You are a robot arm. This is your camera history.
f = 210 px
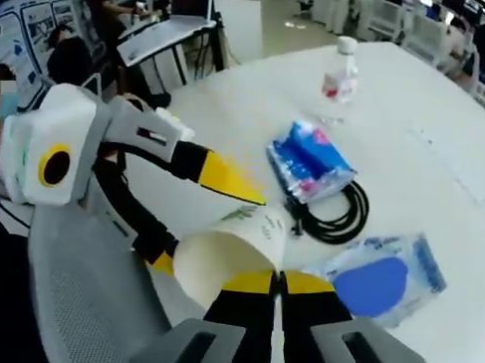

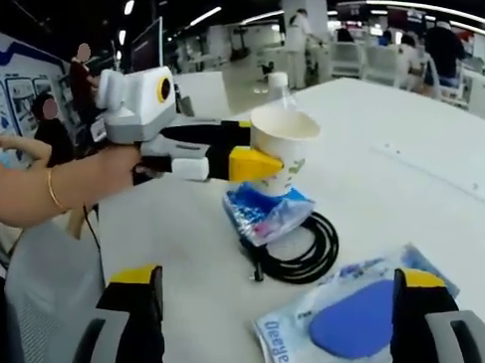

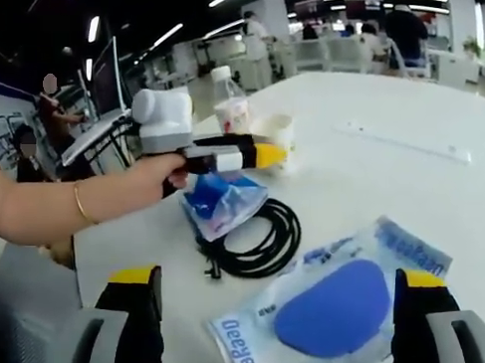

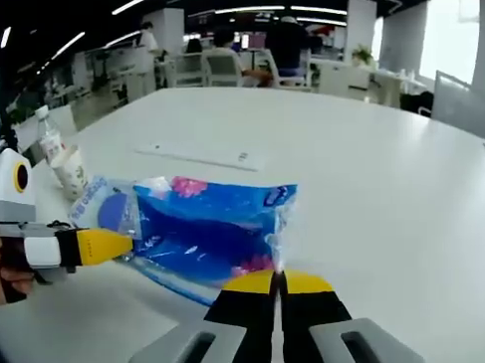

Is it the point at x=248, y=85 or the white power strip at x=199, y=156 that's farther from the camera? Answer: the point at x=248, y=85
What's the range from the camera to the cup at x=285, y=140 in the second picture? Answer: 17.2 centimetres
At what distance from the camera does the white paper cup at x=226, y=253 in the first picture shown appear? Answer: 11.9 centimetres
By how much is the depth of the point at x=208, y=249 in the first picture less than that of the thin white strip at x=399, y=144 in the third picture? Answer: 17.7 centimetres
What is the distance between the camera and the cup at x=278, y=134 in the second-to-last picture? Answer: 27.8 centimetres
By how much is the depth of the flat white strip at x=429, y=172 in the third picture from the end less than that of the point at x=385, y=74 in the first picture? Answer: 19.9 centimetres
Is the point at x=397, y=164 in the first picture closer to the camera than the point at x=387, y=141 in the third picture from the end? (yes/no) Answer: yes
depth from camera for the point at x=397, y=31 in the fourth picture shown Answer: 298.3 centimetres
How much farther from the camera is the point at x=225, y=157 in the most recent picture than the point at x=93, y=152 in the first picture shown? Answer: 25.5 centimetres
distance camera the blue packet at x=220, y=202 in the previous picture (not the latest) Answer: 23.6 centimetres
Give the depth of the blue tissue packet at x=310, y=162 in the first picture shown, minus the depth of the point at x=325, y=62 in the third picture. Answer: -188.9 centimetres
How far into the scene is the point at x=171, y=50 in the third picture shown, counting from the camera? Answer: 459.5 centimetres
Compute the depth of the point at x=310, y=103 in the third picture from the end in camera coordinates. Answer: 66.3 centimetres
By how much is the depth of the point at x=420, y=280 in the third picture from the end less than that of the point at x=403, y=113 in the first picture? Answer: 31.6 centimetres
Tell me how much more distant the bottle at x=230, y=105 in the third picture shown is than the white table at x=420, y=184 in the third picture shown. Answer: 11.4 centimetres
